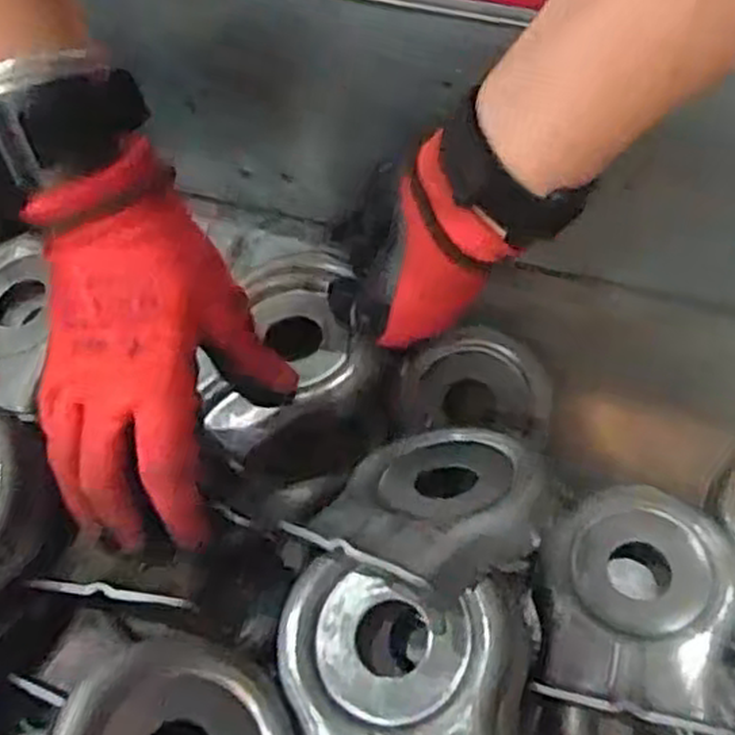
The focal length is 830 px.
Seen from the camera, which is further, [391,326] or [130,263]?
[391,326]

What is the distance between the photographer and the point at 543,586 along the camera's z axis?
1.356 feet

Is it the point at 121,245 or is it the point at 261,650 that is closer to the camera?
the point at 121,245

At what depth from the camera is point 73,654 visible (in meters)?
0.384

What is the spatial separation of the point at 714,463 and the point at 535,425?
106mm

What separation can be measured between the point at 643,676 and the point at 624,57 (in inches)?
10.74

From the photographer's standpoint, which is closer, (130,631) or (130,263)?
(130,263)

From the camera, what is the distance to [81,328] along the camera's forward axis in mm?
337

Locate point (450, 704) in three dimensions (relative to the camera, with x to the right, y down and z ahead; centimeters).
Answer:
(3.5, 13.5, 34.5)

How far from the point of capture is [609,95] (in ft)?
0.879

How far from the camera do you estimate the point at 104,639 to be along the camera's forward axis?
389 millimetres

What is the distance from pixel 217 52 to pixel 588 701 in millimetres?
375

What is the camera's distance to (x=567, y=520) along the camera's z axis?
431 mm

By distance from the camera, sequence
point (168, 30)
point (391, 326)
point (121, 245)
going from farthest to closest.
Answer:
point (168, 30)
point (391, 326)
point (121, 245)

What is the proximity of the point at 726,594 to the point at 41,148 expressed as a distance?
0.363 meters

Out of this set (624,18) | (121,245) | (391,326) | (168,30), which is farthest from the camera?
(168,30)

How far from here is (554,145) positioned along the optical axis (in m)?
0.289

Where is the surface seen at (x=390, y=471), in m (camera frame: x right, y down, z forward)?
(0.013, 0.051, 0.415)

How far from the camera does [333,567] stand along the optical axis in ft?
1.257

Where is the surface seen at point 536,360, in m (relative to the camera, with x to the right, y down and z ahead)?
(0.098, -0.005, 0.469)

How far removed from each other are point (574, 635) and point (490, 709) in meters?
0.068

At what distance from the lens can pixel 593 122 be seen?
276 mm

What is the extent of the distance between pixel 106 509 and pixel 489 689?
0.174 metres
